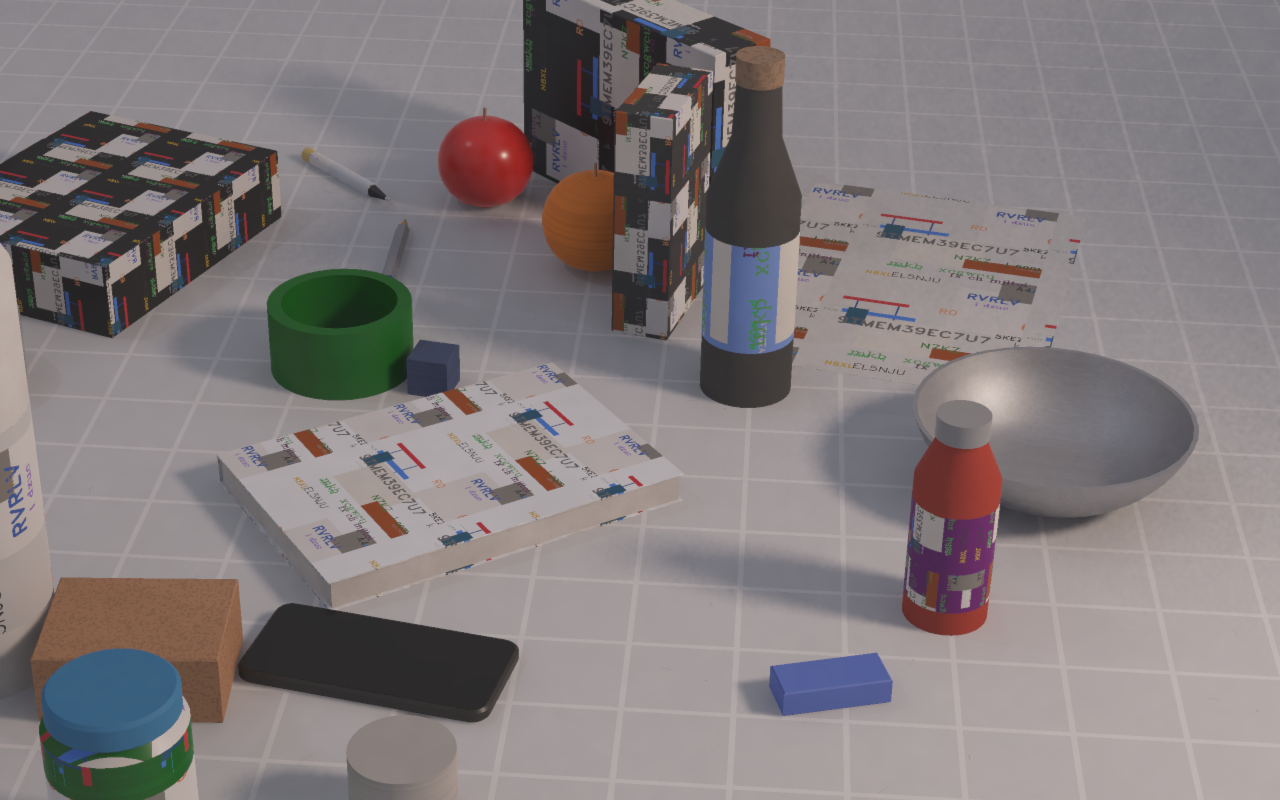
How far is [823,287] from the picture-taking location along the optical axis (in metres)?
1.66

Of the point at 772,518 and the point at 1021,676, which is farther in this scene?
the point at 772,518

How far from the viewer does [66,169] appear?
1675 millimetres

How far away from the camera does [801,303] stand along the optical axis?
1633mm

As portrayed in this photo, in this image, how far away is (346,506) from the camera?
4.452 ft

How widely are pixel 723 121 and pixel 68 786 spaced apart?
76.5 cm

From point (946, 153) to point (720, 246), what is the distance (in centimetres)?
46.5

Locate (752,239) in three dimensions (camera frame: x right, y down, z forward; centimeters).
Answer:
(7.0, -10.0, 144.4)

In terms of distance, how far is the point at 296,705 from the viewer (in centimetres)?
122.4

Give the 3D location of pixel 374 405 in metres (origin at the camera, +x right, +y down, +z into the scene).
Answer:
(-0.171, 0.004, 1.499)

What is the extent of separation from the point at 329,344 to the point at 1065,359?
1.539ft

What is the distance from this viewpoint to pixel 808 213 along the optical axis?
176.2 centimetres

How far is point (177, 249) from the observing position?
1.62m

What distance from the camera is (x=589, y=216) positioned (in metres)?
1.63

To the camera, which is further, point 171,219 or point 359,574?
point 171,219

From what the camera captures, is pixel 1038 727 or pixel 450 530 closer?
pixel 1038 727

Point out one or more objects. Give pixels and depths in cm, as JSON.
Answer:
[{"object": "book", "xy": [445, 483], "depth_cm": 138.1}]

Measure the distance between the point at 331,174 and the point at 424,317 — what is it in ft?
0.80
